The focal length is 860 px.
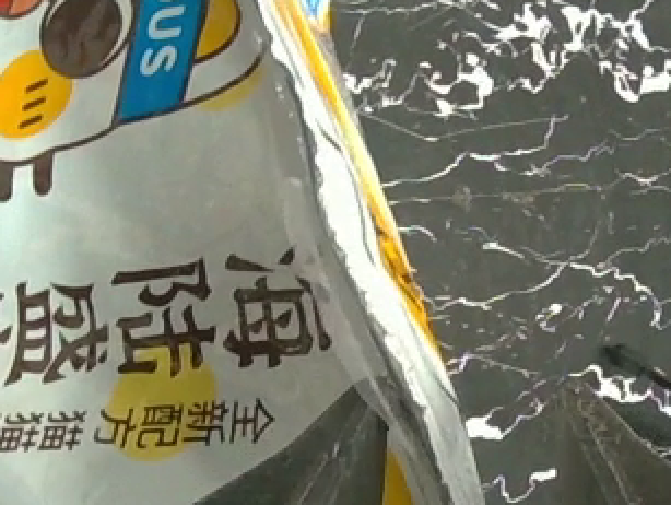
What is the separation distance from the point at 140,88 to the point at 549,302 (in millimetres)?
331

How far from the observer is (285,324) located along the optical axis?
17.6cm

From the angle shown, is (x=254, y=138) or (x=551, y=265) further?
(x=551, y=265)

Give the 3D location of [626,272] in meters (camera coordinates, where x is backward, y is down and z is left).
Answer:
(-0.508, 0.012, -0.178)

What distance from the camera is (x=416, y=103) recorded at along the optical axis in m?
0.456

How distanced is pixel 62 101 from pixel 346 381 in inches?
3.86

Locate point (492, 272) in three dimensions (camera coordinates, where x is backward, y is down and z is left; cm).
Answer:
(-46.8, 1.1, -8.7)

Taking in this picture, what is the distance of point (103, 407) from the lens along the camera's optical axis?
0.621 ft

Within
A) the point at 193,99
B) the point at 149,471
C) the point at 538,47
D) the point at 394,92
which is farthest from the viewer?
the point at 538,47

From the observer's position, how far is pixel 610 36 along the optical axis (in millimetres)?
515

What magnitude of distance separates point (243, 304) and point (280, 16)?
67 mm

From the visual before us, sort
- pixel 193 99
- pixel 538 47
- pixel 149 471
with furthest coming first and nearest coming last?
pixel 538 47 > pixel 193 99 > pixel 149 471

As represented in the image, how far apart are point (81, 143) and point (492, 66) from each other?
1.041 ft

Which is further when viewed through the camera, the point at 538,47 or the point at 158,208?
the point at 538,47

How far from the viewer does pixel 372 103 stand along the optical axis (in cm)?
44.6

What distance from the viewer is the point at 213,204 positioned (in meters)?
0.189

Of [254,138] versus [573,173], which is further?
[573,173]

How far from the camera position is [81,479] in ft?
0.598

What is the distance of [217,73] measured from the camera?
7.77 inches

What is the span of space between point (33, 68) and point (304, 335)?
9.9cm

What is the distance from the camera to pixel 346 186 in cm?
13.1

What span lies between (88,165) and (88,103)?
15mm

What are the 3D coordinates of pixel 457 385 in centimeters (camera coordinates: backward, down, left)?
(-45.5, 7.2, -6.6)
